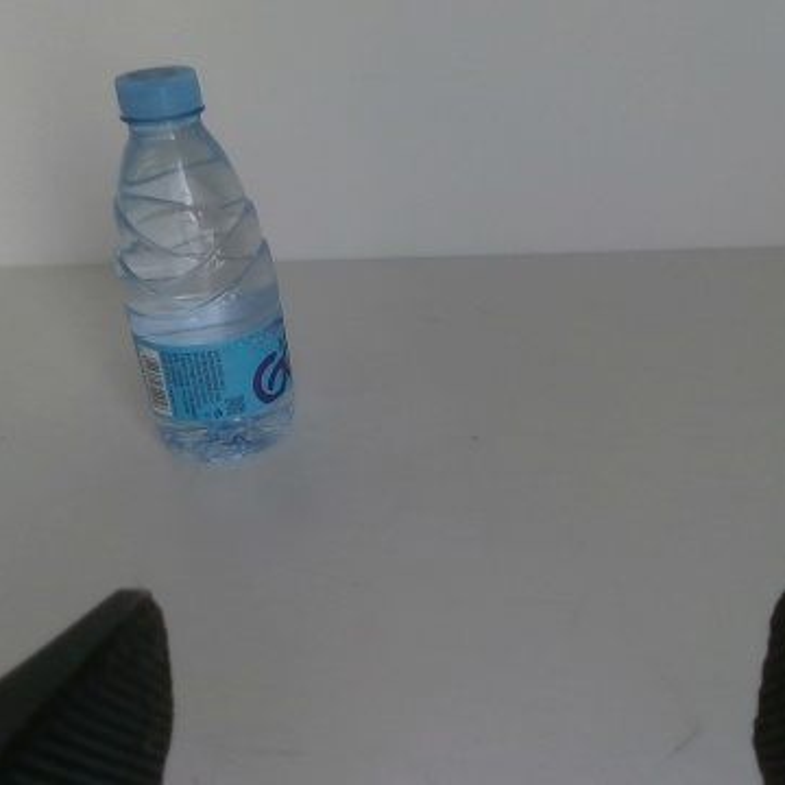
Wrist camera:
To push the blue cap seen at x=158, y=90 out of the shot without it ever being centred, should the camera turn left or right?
right
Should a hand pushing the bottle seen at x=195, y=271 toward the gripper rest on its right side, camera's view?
no
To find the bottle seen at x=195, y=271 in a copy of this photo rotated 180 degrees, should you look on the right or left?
right
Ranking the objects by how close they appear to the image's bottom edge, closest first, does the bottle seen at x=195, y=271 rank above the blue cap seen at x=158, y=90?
yes
